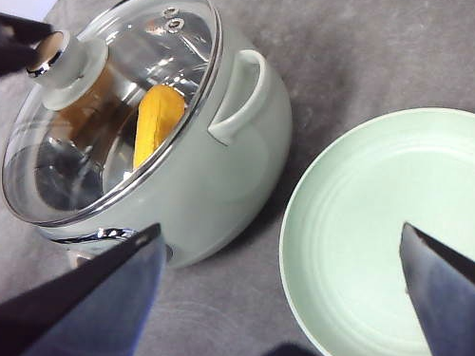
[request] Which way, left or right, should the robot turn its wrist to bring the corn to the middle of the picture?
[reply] Left
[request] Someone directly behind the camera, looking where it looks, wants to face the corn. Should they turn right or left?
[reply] Left
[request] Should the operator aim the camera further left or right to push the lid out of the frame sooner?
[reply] Right
